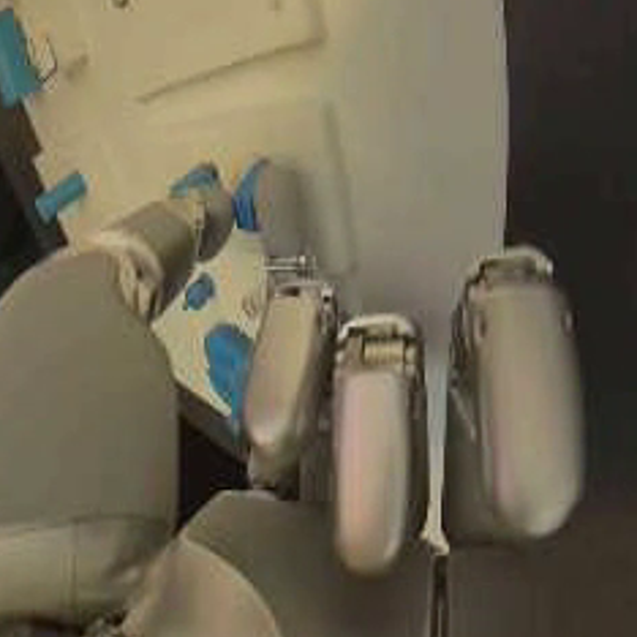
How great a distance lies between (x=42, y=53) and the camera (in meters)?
0.149

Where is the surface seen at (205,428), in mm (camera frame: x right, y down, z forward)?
(-121, 99, 391)

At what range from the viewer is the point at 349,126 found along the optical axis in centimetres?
11.0

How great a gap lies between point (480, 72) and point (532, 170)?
0.080 ft

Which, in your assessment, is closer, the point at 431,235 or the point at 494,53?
the point at 494,53

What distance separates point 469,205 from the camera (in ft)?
0.339

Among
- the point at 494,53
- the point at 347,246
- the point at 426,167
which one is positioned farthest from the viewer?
the point at 347,246

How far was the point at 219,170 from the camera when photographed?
14.5 centimetres

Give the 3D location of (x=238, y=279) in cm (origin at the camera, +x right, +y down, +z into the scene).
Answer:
(-4.2, -1.7, 19.2)

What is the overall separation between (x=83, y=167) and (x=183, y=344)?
0.138 metres

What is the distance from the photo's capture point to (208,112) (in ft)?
0.448

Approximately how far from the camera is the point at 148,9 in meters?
0.114

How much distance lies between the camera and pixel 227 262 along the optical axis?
0.621 feet

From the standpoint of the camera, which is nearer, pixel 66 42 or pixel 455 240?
pixel 455 240

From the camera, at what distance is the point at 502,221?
10.1cm

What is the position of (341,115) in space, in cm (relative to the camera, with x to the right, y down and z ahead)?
(0.9, -5.0, 10.9)

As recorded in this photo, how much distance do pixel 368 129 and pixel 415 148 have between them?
0.015 meters

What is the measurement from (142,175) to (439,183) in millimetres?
159

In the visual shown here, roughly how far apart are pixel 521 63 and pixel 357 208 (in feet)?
0.206

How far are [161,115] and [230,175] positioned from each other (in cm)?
4.8

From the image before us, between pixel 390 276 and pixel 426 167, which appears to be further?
pixel 390 276

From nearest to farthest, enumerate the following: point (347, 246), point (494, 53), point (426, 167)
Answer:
point (494, 53) → point (426, 167) → point (347, 246)

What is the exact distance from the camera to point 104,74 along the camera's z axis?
16.0 cm
